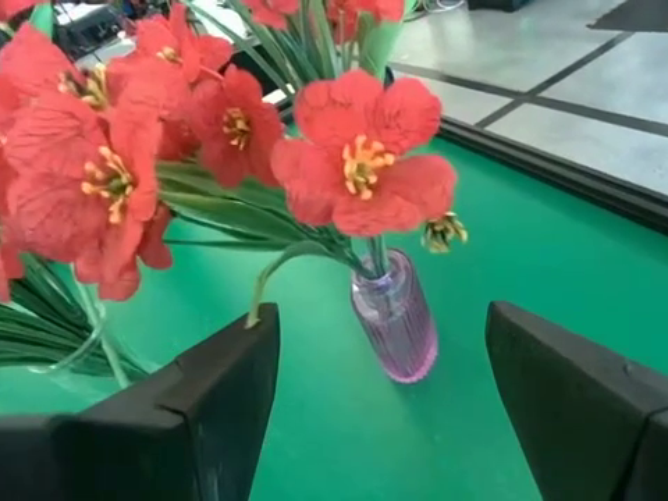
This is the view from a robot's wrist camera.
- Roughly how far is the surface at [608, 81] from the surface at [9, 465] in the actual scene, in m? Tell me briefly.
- Looks like 2.46 meters.
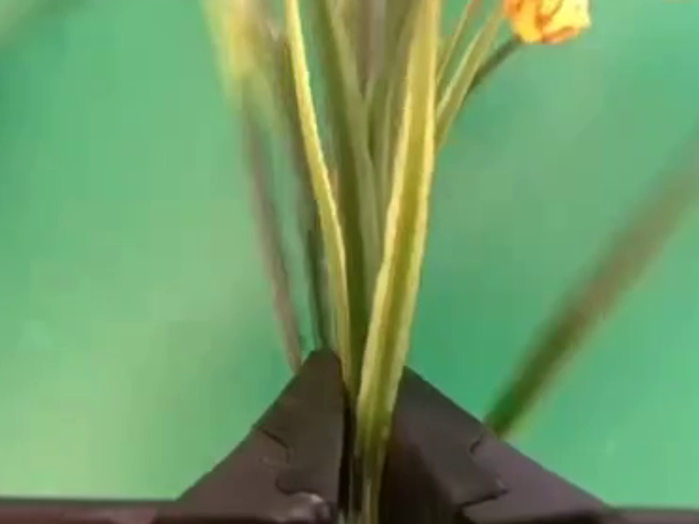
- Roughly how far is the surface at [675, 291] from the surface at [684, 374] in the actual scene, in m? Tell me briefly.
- Looks like 0.02 meters.
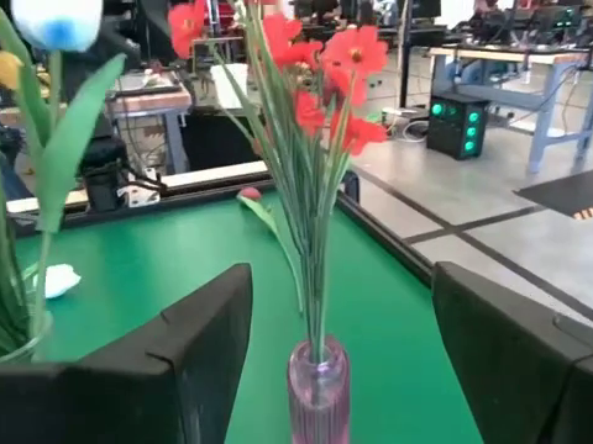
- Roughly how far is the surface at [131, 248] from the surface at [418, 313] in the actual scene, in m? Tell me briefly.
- Looks like 0.42 meters.
